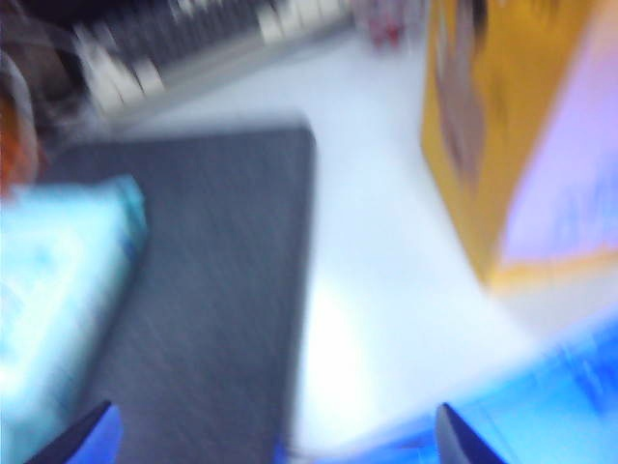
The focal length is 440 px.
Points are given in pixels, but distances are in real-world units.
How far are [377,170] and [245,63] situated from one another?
0.236m

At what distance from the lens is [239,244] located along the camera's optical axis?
330mm

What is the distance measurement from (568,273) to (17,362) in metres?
0.347

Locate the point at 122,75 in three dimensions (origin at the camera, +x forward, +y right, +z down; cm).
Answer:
(47.2, -20.9, -16.8)

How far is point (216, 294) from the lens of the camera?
0.308 metres

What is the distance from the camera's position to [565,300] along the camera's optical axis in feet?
0.923

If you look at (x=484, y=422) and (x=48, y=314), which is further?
(x=48, y=314)

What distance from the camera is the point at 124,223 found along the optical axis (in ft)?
1.111

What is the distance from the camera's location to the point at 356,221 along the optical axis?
1.151 ft

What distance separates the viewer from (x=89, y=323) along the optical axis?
0.978 feet

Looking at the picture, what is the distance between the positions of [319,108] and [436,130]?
0.160m

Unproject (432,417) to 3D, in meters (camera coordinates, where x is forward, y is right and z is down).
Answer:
(0.260, 0.068, 0.109)

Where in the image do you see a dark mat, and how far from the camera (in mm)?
(213, 291), 310 mm

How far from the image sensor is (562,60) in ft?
0.490

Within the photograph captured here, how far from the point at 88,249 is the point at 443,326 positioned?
248 millimetres

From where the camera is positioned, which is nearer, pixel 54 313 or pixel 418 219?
pixel 54 313

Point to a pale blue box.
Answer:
(59, 280)

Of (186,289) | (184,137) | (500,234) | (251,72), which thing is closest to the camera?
(500,234)

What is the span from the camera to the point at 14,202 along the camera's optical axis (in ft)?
1.163
